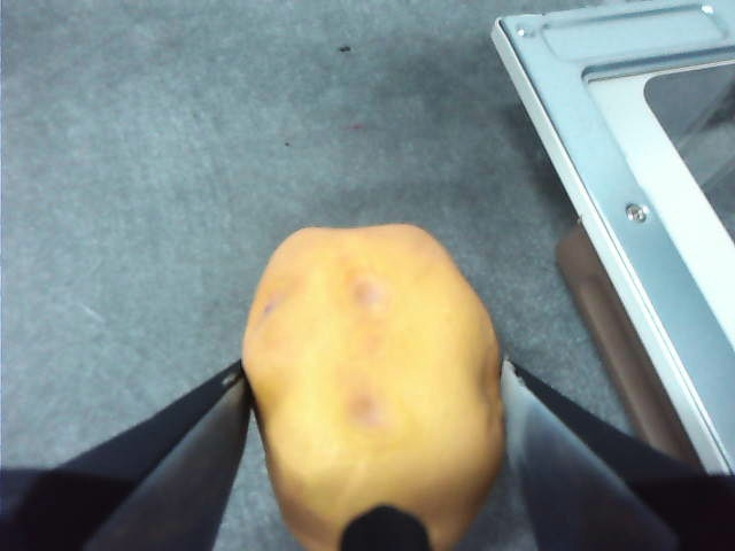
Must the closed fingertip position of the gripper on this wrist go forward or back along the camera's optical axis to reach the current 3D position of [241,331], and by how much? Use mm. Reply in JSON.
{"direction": "forward", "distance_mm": 36}

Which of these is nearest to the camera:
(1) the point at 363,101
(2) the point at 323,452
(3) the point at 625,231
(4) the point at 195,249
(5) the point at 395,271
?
(2) the point at 323,452

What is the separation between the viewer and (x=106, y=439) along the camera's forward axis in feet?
0.501

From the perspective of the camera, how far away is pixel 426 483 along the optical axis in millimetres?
95

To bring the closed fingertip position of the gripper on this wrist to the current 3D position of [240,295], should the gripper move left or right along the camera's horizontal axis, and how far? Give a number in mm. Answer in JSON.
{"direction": "left", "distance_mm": 46}

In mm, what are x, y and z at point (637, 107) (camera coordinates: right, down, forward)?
(86, -55, 171)

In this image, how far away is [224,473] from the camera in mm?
110

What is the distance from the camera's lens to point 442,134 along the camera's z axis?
20.9cm

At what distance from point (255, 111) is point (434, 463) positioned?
0.161 meters

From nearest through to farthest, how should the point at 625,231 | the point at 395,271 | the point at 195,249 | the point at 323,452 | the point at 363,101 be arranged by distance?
the point at 323,452, the point at 395,271, the point at 625,231, the point at 195,249, the point at 363,101

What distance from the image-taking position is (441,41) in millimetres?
232

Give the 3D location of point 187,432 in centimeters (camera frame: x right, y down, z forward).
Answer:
(-3.4, 2.8, 9.2)

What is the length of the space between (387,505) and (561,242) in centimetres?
12.6

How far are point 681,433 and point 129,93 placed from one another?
225mm

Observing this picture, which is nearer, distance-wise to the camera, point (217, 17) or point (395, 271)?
point (395, 271)

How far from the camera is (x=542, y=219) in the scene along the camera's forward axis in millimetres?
195

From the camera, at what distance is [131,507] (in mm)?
76

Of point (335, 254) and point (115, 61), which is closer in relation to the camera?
point (335, 254)

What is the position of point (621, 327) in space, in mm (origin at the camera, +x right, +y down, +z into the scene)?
(75, 17, 160)

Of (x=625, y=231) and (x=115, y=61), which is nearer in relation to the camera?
(x=625, y=231)

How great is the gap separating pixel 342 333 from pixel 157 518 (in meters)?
0.046

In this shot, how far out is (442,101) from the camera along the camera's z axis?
217 mm

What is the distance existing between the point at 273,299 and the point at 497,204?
11.0 cm

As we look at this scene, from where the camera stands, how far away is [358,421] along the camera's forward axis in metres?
0.098

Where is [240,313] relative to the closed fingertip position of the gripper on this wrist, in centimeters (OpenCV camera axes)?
(-4.5, -1.3, 3.8)

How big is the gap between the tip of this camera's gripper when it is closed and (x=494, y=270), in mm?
72
